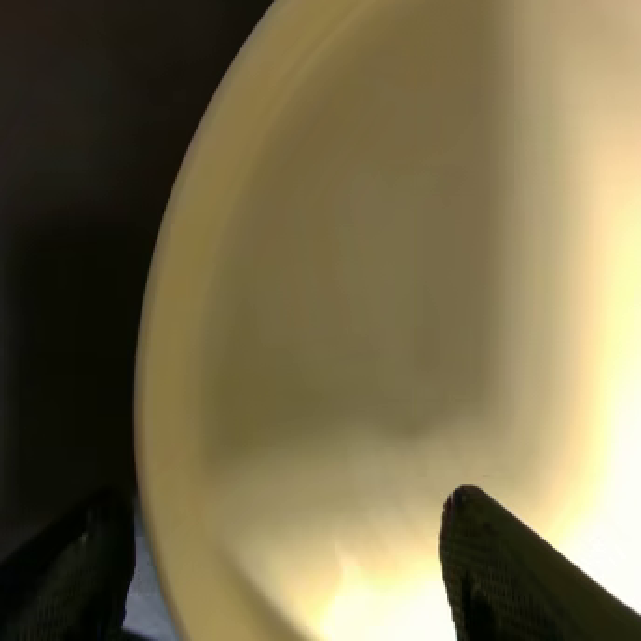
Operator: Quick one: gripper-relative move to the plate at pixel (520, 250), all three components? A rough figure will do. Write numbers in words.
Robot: Forty-four millimetres to the right / thirty-three millimetres up / thirty-three millimetres forward.
